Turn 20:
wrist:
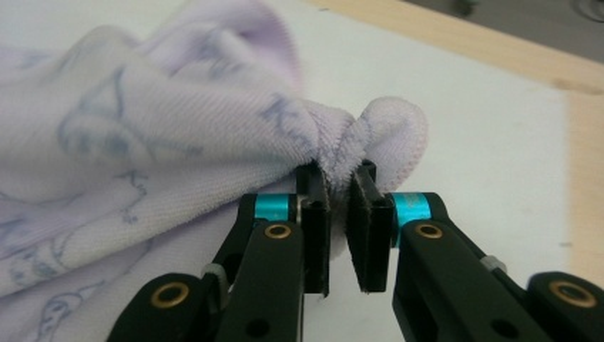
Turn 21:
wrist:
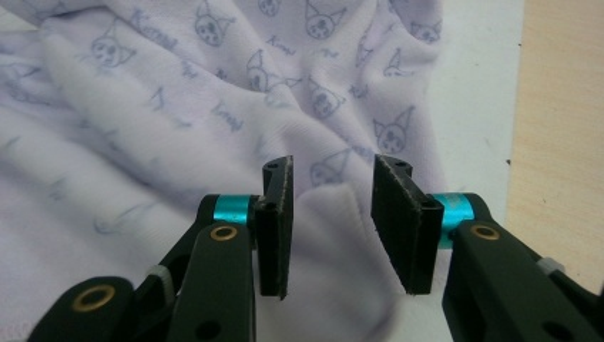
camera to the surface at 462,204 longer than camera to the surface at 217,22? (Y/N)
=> N.
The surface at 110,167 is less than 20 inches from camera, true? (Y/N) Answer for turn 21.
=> Y.
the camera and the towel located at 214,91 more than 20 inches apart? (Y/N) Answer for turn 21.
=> N.
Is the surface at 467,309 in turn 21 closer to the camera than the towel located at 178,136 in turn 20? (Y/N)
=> Y.
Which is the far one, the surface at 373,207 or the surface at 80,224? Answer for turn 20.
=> The surface at 80,224.
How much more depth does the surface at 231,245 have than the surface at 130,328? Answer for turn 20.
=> Approximately 0.9 inches.
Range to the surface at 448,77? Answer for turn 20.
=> Approximately 9.0 inches.
